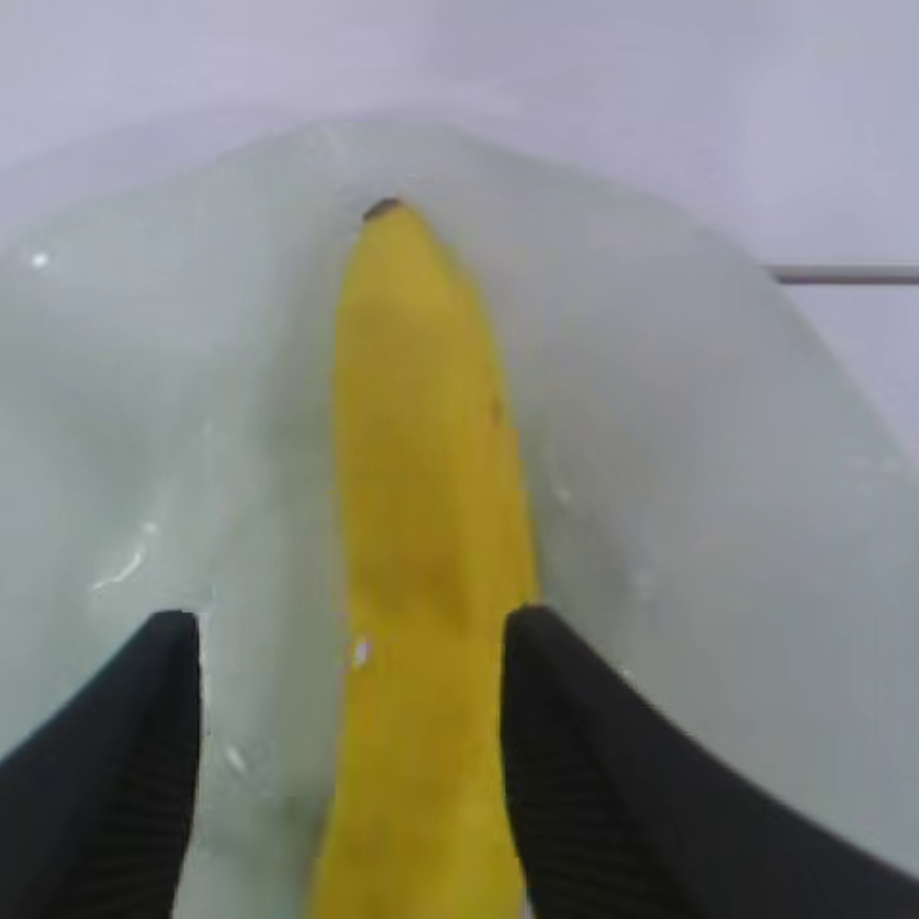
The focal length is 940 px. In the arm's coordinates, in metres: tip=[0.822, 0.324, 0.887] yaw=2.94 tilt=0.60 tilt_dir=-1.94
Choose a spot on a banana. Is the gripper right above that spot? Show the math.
Banana: at (429, 577)
Spot straight below the gripper: (298, 660)
Gap right in the picture: about 0.023 m
Gap up in the picture: about 0.017 m
Picture right, in the arm's axes = (cos(yaw), sin(yaw)) = (cos(2.94), sin(2.94)) = (-0.980, 0.200)
Picture up, in the arm's axes = (-sin(yaw), cos(yaw)) = (-0.200, -0.980)
Move = gap right * picture right + gap up * picture up = 0.023 * (-0.980, 0.200) + 0.017 * (-0.200, -0.980) = (-0.026, -0.012) m
Target = tip + move = (0.822, 0.324) + (-0.026, -0.012) = (0.796, 0.312) m
Distance to move = sqrt((-0.026)^2 + (-0.012)^2) = 0.029 m
Lined up (within 0.02 m)? 0.029 >= 0.02, so no
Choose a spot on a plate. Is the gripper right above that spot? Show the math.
Plate: at (31, 577)
Spot straight below the gripper: (298, 660)
Gap right in the picture: about -0.062 m
Gap up in the picture: about 0.019 m
Picture right, in the arm's axes = (cos(yaw), sin(yaw)) = (cos(2.94), sin(2.94)) = (-0.980, 0.200)
Picture up, in the arm's axes = (-sin(yaw), cos(yaw)) = (-0.200, -0.980)
Move = gap right * picture right + gap up * picture up = -0.062 * (-0.980, 0.200) + 0.019 * (-0.200, -0.980) = (0.057, -0.031) m
Target = tip + move = (0.822, 0.324) + (0.057, -0.031) = (0.879, 0.293) m
Distance to move = sqrt(0.057^2 + (-0.031)^2) = 0.065 m
Lined up (within 0.02 m)? 0.065 >= 0.02, so no
